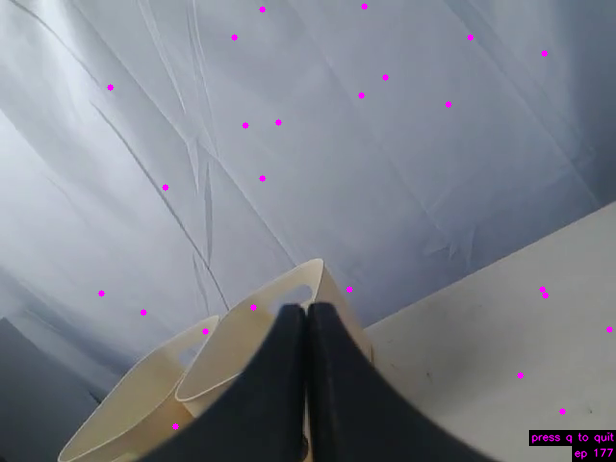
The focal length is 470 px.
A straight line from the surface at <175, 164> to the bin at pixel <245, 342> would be 35.1 cm long.
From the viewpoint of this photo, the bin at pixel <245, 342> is 67.6 cm away.
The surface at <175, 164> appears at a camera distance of 84.6 cm.
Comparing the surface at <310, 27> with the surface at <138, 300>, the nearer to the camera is the surface at <310, 27>.
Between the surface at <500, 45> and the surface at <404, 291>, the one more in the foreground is the surface at <500, 45>.
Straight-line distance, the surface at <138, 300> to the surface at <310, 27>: 61.5 cm.
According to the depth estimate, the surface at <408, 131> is 75.3 cm from the camera.
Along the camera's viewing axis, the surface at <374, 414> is 7.1 cm out.
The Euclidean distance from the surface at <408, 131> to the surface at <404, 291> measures 27.9 cm.
